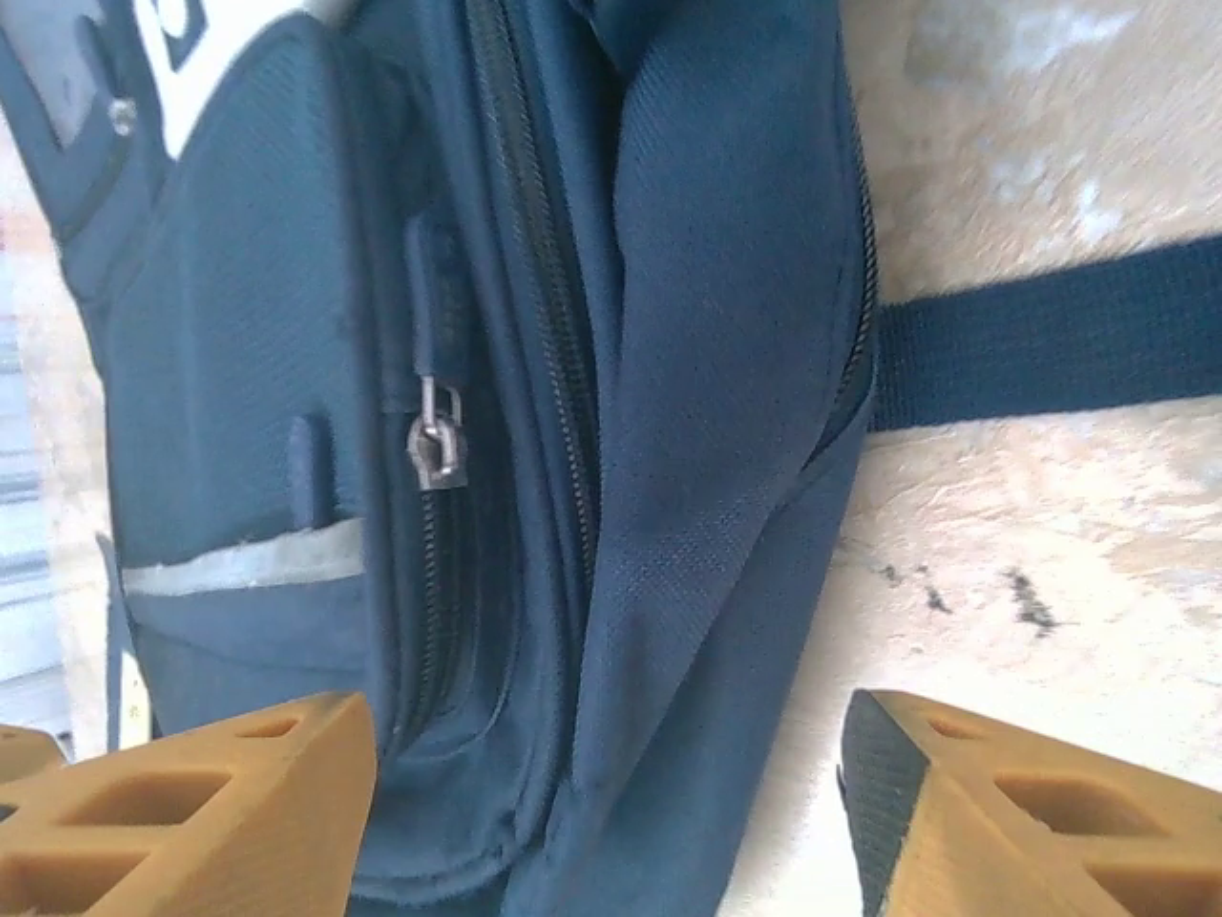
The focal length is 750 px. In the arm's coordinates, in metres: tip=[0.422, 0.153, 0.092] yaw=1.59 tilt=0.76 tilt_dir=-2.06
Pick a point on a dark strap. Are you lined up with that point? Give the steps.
Dark strap: at (1117, 333)
Spot straight below the gripper: (813, 609)
Offset right in the picture ≈ 0.041 m
Offset up in the picture ≈ 0.049 m
Picture right, in the arm's axes = (cos(yaw), sin(yaw)) = (cos(1.59), sin(1.59)) = (-0.019, 1.000)
Picture up, in the arm's axes = (-sin(yaw), cos(yaw)) = (-1.000, -0.019)
Move = offset right * picture right + offset up * picture up = 0.041 * (-0.019, 1.000) + 0.049 * (-1.000, -0.019) = (-0.050, 0.040) m
Goal = tip + move = (0.422, 0.153) + (-0.050, 0.040) = (0.372, 0.193) m
Distance to move = sqrt((-0.050)^2 + 0.040^2) = 0.064 m
Lined up (within 0.02 m)? 0.064 >= 0.02, so no
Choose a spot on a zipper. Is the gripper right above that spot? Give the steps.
Zipper: at (493, 37)
Spot straight below the gripper: (813, 609)
Offset right in the picture ≈ -0.039 m
Offset up in the picture ≈ 0.097 m
Picture right, in the arm's axes = (cos(yaw), sin(yaw)) = (cos(1.59), sin(1.59)) = (-0.019, 1.000)
Picture up, in the arm's axes = (-sin(yaw), cos(yaw)) = (-1.000, -0.019)
Move = offset right * picture right + offset up * picture up = -0.039 * (-0.019, 1.000) + 0.097 * (-1.000, -0.019) = (-0.096, -0.041) m
Goal = tip + move = (0.422, 0.153) + (-0.096, -0.041) = (0.326, 0.112) m
Distance to move = sqrt((-0.096)^2 + (-0.041)^2) = 0.104 m
Lined up (within 0.02 m)? 0.104 >= 0.02, so no
